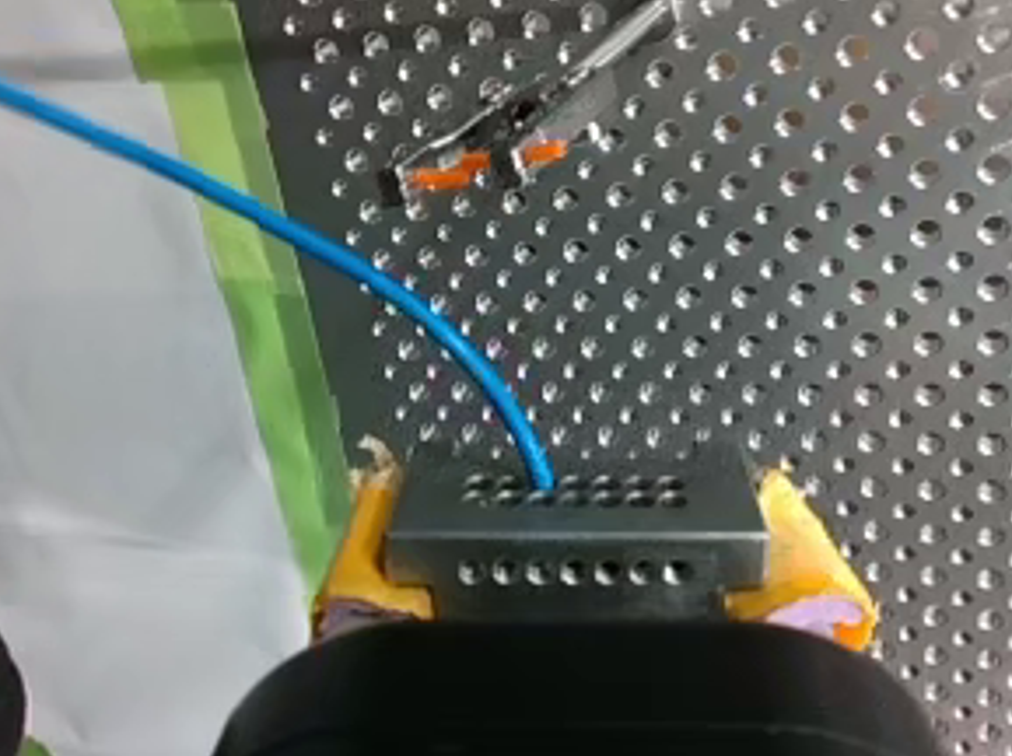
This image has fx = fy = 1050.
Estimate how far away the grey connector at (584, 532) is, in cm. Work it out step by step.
True size ~ 4.0 cm
Endpoints: (386, 532), (765, 532)
Size in the image = 765 - 386 = 379 px
Depth = focal length * true size / size in the image = 1050 * 4.0 / 379 = 11.1 cm
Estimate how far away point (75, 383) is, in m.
0.516
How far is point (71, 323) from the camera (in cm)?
49.5
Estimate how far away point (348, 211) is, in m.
0.406
